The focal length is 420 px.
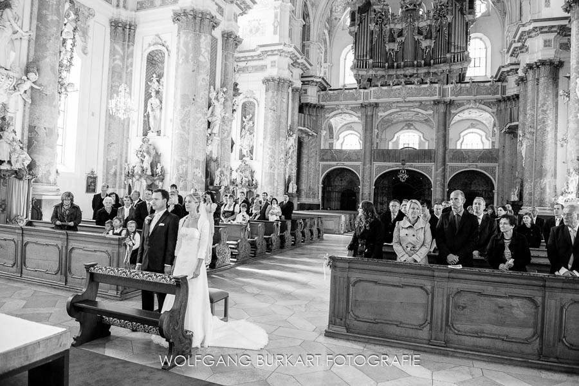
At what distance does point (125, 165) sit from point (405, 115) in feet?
66.8

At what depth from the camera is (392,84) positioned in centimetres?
2531

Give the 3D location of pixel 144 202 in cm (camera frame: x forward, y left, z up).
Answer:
(796, 273, -17)

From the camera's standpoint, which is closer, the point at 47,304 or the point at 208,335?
the point at 208,335

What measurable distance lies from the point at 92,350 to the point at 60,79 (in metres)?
9.10

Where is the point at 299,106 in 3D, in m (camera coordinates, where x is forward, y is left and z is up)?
(26.14, -0.62, 5.33)

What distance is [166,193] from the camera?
5059 mm

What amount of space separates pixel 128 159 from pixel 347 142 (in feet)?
74.9

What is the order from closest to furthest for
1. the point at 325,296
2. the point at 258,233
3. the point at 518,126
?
the point at 325,296 < the point at 258,233 < the point at 518,126

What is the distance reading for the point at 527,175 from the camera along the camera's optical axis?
1672 cm

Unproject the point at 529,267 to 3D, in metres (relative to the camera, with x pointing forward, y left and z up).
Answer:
(6.62, -3.75, -1.16)

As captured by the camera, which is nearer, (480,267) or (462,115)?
(480,267)

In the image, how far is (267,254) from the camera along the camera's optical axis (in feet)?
39.4

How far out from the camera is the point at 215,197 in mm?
13289

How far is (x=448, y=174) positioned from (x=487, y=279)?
21476mm

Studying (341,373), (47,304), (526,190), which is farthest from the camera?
(526,190)

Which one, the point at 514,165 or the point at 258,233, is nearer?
the point at 258,233

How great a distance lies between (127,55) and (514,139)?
63.2ft

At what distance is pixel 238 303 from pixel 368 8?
23.6 m

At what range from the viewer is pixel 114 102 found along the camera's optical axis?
484 inches

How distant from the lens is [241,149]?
20.8 metres

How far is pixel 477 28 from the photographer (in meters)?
27.0

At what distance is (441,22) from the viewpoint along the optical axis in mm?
24344
